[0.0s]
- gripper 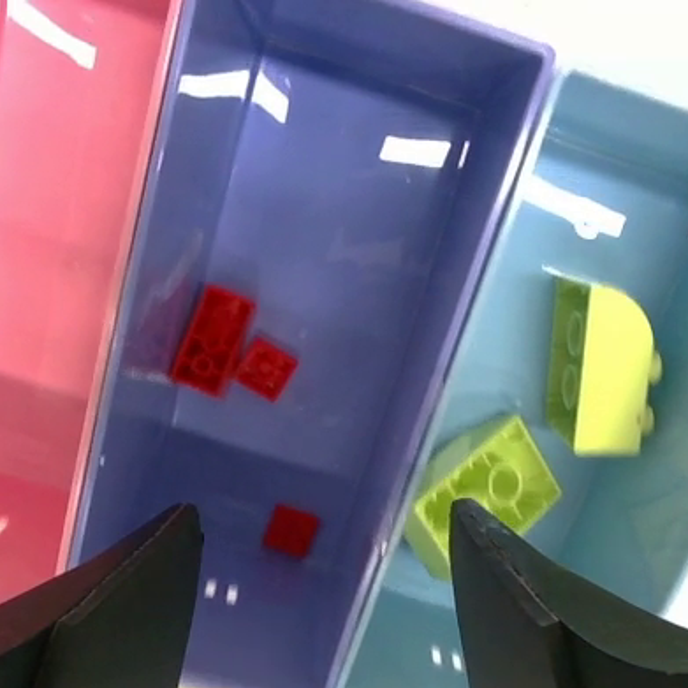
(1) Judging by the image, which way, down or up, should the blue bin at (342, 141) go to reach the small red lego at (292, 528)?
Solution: down
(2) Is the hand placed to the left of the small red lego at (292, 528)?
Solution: no
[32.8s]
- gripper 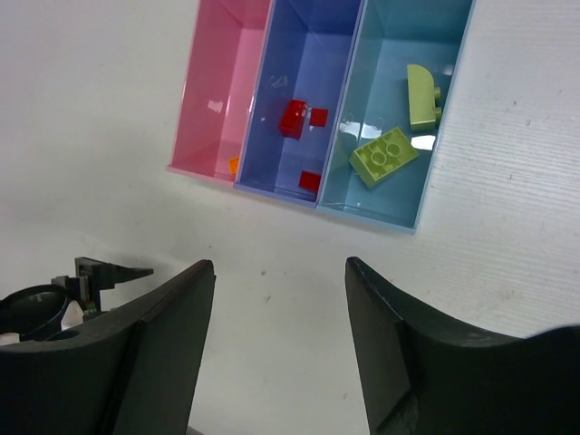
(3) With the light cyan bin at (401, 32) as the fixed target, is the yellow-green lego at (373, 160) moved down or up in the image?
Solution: up
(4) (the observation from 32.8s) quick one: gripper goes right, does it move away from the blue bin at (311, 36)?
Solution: no
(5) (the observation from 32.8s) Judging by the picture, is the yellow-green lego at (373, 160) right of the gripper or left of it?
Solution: right
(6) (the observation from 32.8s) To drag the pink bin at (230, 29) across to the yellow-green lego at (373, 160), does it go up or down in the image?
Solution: down
